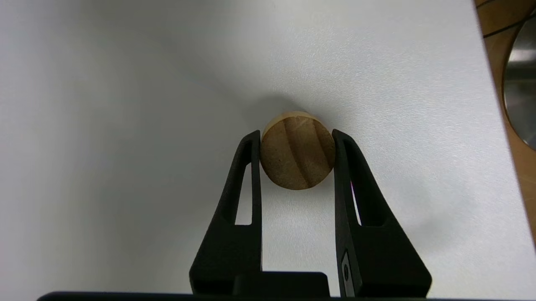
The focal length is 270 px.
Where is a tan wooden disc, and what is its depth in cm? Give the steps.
Position in the image: (297, 151)
Opposite edges: (297, 111), (297, 190)
Span in pixels = 190 - 111 = 79 px
True span ≈ 3.4 cm
Depth = focal length × true span / span in pixels = 270 × 3.4 / 79 = 11.6 cm
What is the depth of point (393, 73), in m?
0.15
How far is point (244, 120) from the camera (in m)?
0.15
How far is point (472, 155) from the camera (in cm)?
15.4
